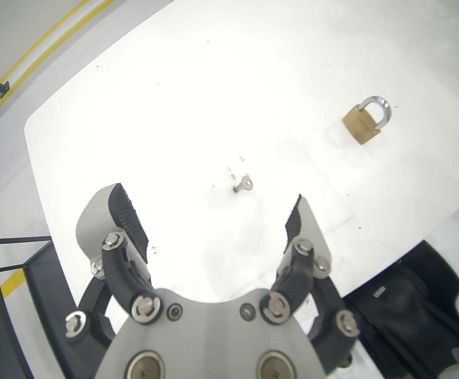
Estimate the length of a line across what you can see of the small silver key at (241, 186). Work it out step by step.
Actual size ≈ 2.8 cm
Edge pixels: (234, 191), (251, 180)
Apparent size = √((251 - 234)² + (191 - 180)²) = 20 px
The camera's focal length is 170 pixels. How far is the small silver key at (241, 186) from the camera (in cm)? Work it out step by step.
Distance from the camera = focal length · actual size / apparent size = 170 · 2.8 / 20 = 23.8 cm
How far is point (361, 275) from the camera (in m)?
0.204
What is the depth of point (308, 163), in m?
0.235
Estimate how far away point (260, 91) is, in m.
0.264
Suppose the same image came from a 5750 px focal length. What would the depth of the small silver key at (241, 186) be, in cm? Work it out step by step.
Distance from the camera = focal length · actual size / apparent size = 5750 · 2.8 / 20 = 805.0 cm
